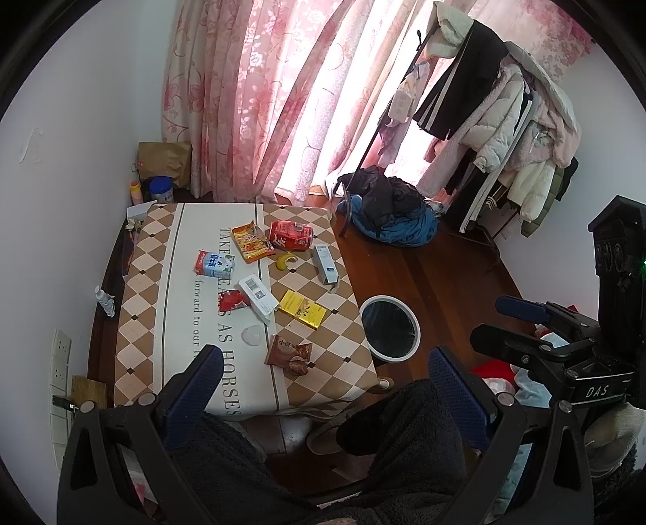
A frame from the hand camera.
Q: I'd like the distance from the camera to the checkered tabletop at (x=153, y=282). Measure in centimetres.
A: 48.3 centimetres
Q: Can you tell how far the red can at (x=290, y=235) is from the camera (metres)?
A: 0.621 metres
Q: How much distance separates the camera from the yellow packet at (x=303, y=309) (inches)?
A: 22.0 inches
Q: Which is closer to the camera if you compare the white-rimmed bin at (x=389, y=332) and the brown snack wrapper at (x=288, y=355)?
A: The brown snack wrapper
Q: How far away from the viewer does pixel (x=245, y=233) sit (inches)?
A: 24.6 inches
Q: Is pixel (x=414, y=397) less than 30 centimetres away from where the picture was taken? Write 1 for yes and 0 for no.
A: 0
